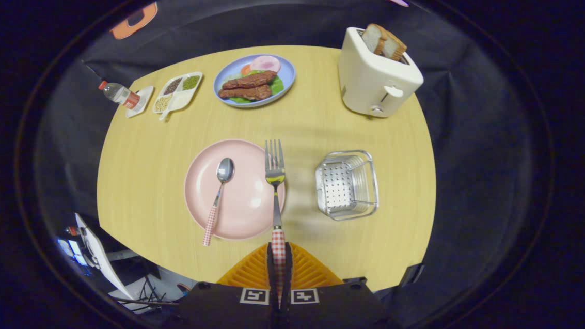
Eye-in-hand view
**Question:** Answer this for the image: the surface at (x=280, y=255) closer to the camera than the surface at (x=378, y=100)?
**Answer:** Yes.

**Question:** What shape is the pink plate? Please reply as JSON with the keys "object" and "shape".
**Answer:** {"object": "pink plate", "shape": "round"}

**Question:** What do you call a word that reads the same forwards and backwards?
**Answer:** A word that reads the same in both directions is called a palindrome.

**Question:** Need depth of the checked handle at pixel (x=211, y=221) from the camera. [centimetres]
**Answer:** 26.3 cm.

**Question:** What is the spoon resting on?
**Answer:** A pink plate

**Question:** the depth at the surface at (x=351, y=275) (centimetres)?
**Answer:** 25.5 cm.

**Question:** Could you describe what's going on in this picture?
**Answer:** A wooden-topped table is set with a plate, cutlery, a metal basket, a white toaster and a dish of what looks like meat with greens. A gripper at the bottom of the view is holding a fork above the table. The surroundings are mostly dark fabric.

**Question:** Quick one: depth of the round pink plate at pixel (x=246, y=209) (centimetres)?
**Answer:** 29.2 cm.

